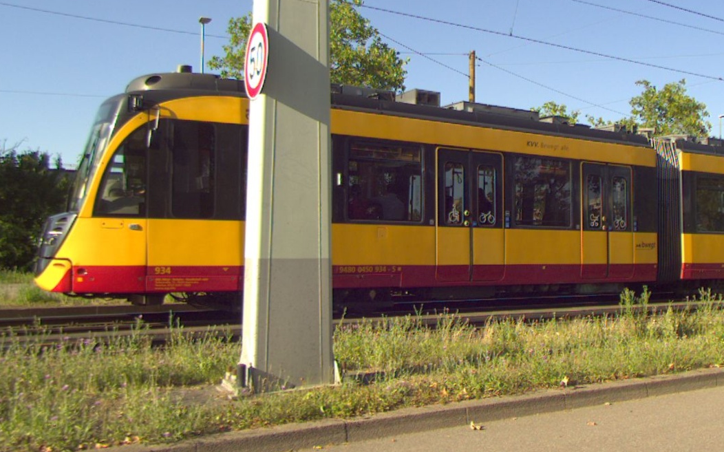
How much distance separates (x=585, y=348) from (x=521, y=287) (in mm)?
9472

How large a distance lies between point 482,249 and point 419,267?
1387 mm

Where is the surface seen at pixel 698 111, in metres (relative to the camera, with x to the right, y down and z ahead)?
(20.85, -6.87, 40.70)

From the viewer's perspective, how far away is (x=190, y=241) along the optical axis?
10.2 m

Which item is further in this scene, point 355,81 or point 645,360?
point 355,81

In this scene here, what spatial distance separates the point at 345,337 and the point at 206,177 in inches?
174

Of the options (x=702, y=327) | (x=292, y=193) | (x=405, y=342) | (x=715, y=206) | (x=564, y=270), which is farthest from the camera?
(x=715, y=206)

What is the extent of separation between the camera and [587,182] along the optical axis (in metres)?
13.8

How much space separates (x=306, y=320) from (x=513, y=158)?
8368 millimetres

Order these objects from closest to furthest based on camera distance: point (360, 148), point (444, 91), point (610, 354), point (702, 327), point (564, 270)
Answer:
point (610, 354)
point (702, 327)
point (360, 148)
point (444, 91)
point (564, 270)

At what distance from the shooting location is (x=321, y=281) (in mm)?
5541

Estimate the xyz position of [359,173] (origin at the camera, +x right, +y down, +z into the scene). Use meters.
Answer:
(-0.02, -0.86, 11.47)

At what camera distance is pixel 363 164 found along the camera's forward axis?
11.3 m

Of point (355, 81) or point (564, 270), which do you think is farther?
point (564, 270)

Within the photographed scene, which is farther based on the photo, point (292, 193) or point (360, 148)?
point (360, 148)

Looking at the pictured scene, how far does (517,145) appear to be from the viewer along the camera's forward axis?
12.9 m

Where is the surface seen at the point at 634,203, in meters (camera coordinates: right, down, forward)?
(6.02, -0.48, 14.55)

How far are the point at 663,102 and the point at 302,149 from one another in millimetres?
41788

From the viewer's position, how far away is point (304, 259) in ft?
18.2

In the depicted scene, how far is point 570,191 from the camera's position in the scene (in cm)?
1664

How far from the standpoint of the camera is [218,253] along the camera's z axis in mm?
10329

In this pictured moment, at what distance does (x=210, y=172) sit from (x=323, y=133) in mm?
5019

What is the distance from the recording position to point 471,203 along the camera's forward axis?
12384mm
